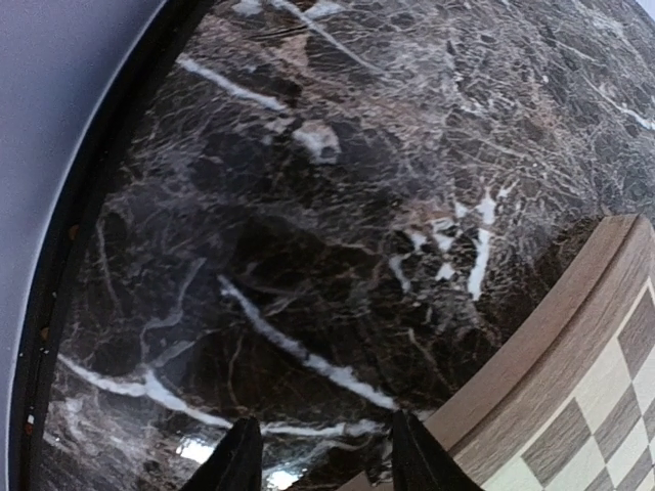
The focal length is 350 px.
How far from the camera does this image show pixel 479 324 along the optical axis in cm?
12.1

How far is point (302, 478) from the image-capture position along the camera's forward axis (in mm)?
112

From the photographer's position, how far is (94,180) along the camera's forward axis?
4.24 inches

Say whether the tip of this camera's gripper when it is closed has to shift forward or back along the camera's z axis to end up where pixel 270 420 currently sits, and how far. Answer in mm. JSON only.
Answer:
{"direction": "forward", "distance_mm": 19}

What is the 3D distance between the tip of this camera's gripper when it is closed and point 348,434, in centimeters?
2.8

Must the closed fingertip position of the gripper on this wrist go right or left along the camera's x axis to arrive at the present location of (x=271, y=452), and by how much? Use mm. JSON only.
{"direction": "left", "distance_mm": 19}

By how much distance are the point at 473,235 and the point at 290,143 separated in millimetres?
73

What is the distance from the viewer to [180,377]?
109 mm

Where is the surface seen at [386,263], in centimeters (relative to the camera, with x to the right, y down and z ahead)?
(2.3, 0.6, 11.7)

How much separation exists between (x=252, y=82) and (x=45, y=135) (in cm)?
8.6

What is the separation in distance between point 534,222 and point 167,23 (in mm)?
168

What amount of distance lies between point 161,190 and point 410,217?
0.281 feet

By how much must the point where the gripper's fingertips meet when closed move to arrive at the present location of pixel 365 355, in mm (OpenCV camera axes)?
(14, -17, 23)

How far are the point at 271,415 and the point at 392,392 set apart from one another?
0.143 feet

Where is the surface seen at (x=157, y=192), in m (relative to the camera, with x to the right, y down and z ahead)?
(-0.054, -0.018, 0.109)

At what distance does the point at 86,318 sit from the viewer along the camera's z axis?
0.105 m

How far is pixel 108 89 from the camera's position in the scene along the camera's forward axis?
0.110 meters

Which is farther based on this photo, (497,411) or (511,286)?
(511,286)

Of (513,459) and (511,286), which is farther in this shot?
(511,286)

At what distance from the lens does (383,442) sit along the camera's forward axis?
0.380ft

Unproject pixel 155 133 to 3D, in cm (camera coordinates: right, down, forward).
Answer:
(-5.7, -3.9, 10.9)

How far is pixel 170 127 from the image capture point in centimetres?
10.9

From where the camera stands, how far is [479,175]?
0.399ft

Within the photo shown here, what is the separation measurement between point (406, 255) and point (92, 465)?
0.494 ft
